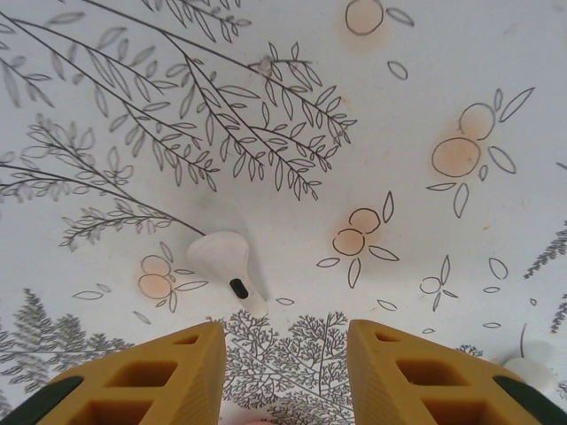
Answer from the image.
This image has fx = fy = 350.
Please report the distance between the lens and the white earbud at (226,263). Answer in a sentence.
From the lens, the white earbud at (226,263) is about 10.6 centimeters away.
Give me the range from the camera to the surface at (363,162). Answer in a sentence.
The z-distance from the camera to the surface at (363,162) is 9.3 centimeters.
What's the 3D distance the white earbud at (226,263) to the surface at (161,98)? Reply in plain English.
Straight-line distance, the white earbud at (226,263) to the surface at (161,98): 5.0 centimeters.
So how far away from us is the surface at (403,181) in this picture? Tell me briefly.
The surface at (403,181) is at a depth of 9.5 centimeters.
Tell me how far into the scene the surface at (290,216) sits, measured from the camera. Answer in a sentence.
The estimated depth of the surface at (290,216) from the camera is 9.9 centimeters.
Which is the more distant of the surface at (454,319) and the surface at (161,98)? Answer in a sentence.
In terms of distance to the camera, between the surface at (454,319) and the surface at (161,98) the larger belongs to the surface at (454,319).
